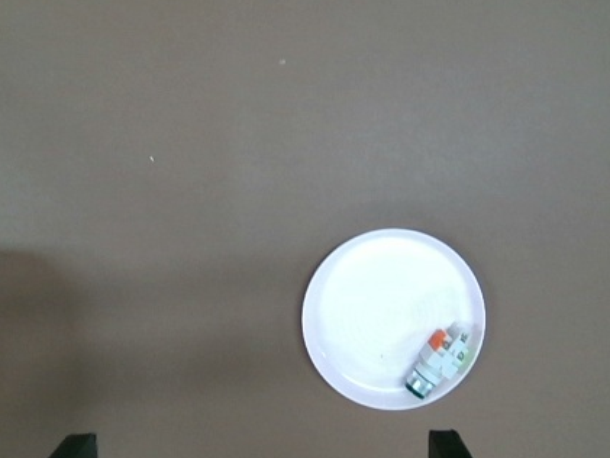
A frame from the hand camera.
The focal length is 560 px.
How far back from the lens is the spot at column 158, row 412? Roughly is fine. About 59 centimetres
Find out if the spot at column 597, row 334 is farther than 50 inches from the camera No
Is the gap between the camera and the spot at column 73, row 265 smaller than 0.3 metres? No
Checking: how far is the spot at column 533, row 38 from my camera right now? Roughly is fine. About 57 centimetres
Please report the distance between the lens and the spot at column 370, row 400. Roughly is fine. About 58 centimetres
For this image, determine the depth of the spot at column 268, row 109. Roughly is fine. About 58 centimetres
